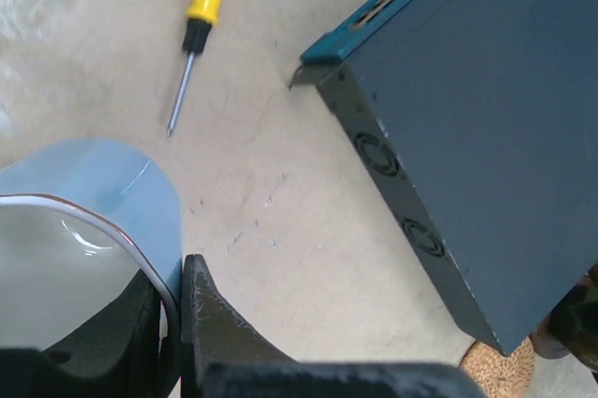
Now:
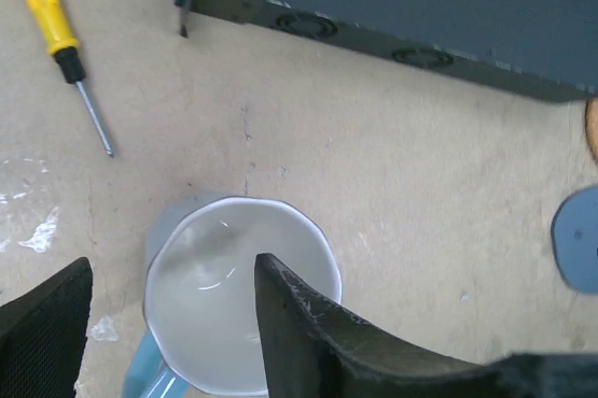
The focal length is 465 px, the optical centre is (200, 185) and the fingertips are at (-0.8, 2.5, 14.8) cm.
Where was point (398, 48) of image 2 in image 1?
[415, 220]
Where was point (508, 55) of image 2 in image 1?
[475, 280]
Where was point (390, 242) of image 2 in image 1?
[299, 351]
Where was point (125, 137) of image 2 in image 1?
[185, 125]
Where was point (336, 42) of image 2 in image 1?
[378, 180]
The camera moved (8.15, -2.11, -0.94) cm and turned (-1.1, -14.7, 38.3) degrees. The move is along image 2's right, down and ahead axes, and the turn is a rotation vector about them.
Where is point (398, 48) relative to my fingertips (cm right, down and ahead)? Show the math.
Match in image 1: (415, 220)
Lens distortion: small
With the camera's turn undone = (415, 220) rotated by (1.1, 14.7, -38.3) degrees = (541, 9)
Disparity in x = 541 − 398 = 143 px
Pixels from centre = 541 − 200 = 341 px
Depth = (focal length × move right − pixels from centre × move ahead) / disparity = (465 × 8.15 − 341 × (-0.94)) / 143 = (3789.75 − (-320.54)) / 143 = 4110.29 / 143 = 28.7 cm
Right of the camera = (x − centre x) × depth / focal length = (398 − 200) × 28.7 / 465 = 12.2 cm
Down from the camera = (y − centre y) × depth / focal length = (48 − 185) × 28.7 / 465 = -8.5 cm
Offset = (right, down, depth) − fingertips = (12.2, -8.5, 28.7) − (-0.8, 2.5, 14.8) = (13.0, -11.0, 13.9) cm
Between the fingers? no
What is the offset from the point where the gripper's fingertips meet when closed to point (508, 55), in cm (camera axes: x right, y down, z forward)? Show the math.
Match in image 1: (475, 280)
Lens distortion: small
With the camera's turn undone = (475, 280) rotated by (1.1, 14.7, -38.3) degrees = (658, 13)
Disparity in x = 658 − 508 = 150 px
Pixels from centre = 658 − 200 = 458 px
Depth = (focal length × move right − pixels from centre × move ahead) / disparity = (465 × 8.15 − 458 × (-0.94)) / 150 = (3789.75 − (-430.52)) / 150 = 4220.27 / 150 = 28.1 cm
Right of the camera ≈ 18.8 cm
Down from the camera ≈ -8.0 cm
Offset = (right, down, depth) − fingertips = (18.8, -8.0, 28.1) − (-0.8, 2.5, 14.8) = (19.6, -10.5, 13.3) cm
Between the fingers? no
